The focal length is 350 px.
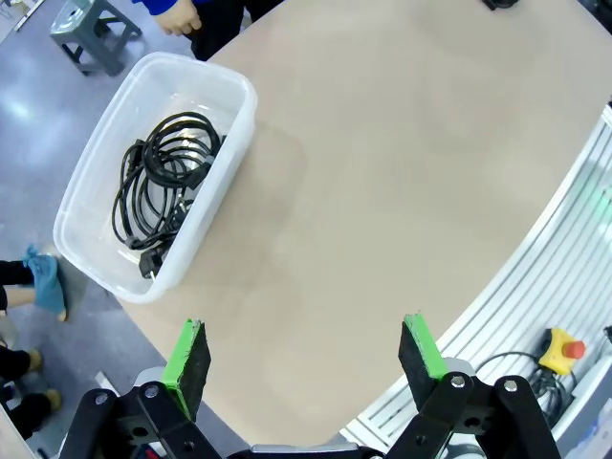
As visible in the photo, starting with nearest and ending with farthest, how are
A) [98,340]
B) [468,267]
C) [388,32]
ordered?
1. [468,267]
2. [388,32]
3. [98,340]

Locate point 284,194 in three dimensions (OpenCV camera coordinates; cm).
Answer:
(-3.1, -6.2, 51.7)

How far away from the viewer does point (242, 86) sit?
42.4 centimetres

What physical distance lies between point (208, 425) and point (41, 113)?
2.037 metres

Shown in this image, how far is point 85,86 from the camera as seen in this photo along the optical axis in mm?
1600

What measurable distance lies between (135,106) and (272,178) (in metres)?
0.249

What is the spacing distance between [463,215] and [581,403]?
540 mm

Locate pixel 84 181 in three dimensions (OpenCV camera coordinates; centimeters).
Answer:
(-32.9, -8.1, 44.0)

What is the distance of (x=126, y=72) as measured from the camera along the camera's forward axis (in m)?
1.578

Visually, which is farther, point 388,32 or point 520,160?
point 388,32

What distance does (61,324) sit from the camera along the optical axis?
1469 mm

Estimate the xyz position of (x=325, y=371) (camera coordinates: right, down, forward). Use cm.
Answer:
(3.0, 20.1, 48.6)

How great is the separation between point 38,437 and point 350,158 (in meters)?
2.408

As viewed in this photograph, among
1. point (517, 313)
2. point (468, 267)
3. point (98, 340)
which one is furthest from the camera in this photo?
point (98, 340)

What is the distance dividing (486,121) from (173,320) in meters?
0.605

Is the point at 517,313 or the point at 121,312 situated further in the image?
the point at 121,312

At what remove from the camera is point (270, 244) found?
1.675ft

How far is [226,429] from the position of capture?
1342 mm

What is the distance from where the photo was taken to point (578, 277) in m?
0.603

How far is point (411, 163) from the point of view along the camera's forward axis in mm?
507

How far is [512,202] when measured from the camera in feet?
1.605

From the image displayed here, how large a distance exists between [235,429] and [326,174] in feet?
1.398

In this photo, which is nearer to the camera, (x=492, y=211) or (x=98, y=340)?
(x=492, y=211)
